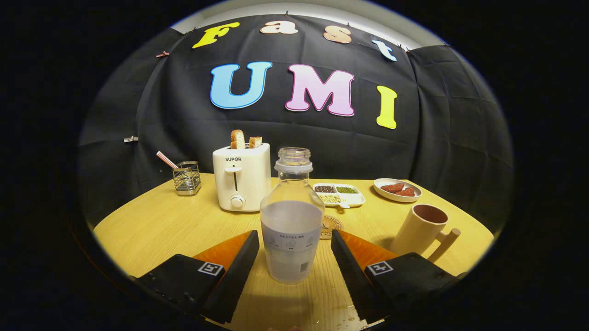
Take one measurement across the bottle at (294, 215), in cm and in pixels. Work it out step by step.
Physical size ≈ 5.4 cm
Opposite edges: (260, 215), (324, 215)
Size in the image = 324 − 260 = 64 px
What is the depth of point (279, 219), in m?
0.11
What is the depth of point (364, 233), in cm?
27.1
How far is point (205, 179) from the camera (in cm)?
53.1
